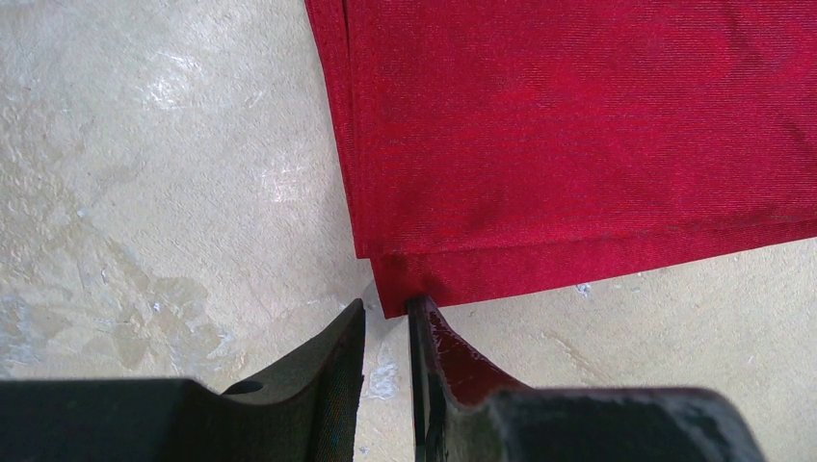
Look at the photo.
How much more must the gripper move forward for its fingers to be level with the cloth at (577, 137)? About 3.1 centimetres along the axis.
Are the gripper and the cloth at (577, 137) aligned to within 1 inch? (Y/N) N
